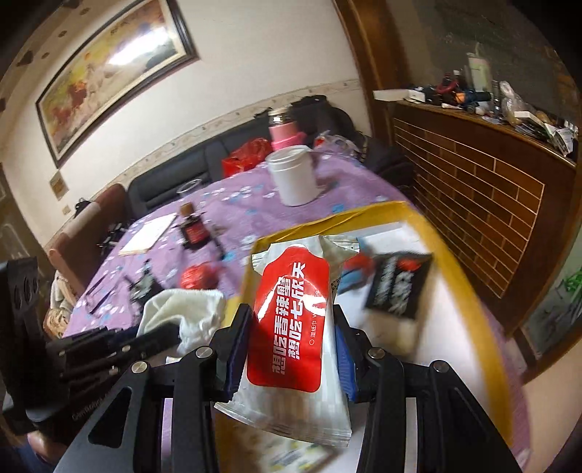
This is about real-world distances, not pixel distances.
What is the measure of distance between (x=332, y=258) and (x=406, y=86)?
1515 mm

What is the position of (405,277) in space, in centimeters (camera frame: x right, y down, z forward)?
(11.4, 2.5, 19.3)

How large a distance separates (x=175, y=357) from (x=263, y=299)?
9.8cm

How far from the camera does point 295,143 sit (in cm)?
50.8

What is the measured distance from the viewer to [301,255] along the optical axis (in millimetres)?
120

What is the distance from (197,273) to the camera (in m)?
0.329

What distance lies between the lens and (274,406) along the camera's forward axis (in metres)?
0.088

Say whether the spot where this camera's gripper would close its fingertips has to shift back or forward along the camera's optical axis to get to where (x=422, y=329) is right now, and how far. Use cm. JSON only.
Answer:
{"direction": "forward", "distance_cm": 5.3}

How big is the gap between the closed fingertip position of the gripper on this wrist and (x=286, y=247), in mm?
39

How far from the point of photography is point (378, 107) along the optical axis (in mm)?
1190

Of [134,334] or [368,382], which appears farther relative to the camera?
[134,334]

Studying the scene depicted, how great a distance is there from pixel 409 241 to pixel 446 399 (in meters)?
0.260

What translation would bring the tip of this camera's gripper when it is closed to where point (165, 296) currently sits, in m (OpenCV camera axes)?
(-0.106, 0.003, 0.040)

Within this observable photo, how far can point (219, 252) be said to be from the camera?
0.406m

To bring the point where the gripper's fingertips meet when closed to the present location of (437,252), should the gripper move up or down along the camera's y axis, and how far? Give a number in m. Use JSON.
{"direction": "up", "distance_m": 0.035}

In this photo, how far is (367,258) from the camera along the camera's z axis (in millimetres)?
252

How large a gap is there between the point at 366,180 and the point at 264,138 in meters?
1.223

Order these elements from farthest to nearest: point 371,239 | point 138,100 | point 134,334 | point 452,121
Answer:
1. point 138,100
2. point 452,121
3. point 371,239
4. point 134,334

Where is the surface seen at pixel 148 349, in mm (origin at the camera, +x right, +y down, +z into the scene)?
(-101, 71, 127)

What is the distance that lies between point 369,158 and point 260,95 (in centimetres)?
99.6

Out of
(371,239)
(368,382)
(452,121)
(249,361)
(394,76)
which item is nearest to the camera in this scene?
(368,382)

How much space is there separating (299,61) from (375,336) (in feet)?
6.158

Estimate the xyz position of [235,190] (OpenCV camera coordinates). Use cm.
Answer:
(-15.7, -18.2, 63.9)

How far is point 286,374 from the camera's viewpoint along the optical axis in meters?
0.095

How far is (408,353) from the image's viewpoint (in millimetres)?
157

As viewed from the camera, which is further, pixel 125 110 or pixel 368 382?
pixel 125 110

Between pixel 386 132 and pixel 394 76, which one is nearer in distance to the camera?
pixel 394 76
